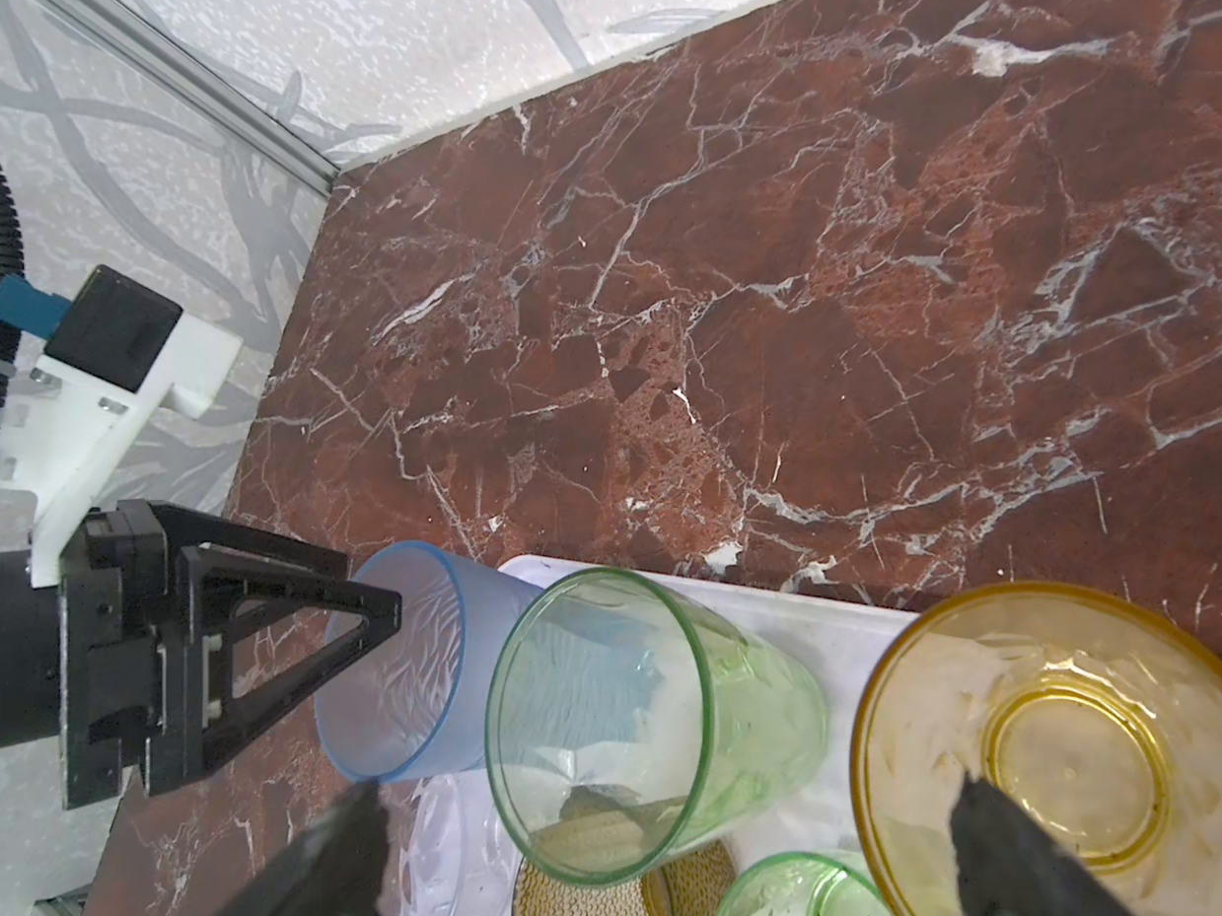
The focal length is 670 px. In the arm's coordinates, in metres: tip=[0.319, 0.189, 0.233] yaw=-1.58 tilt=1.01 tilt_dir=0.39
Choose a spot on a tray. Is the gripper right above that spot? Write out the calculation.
Tray: pixel (834, 636)
Spot straight below the gripper: (847, 797)
Error right in the picture ≈ -0.044 m
Error up in the picture ≈ 0.057 m
Picture right, in the arm's axes = (cos(yaw), sin(yaw)) = (cos(-1.58), sin(-1.58)) = (-0.009, -1.000)
Picture up, in the arm's axes = (-sin(yaw), cos(yaw)) = (1.000, -0.009)
Move = error right * picture right + error up * picture up = -0.044 * (-0.009, -1.000) + 0.057 * (1.000, -0.009) = (0.057, 0.043) m
Target = tip + move = (0.319, 0.189) + (0.057, 0.043) = (0.376, 0.232) m
Length of the move = sqrt(0.057^2 + 0.043^2) = 0.071 m
Lined up (within 0.02 m)? 0.071 >= 0.02, so no
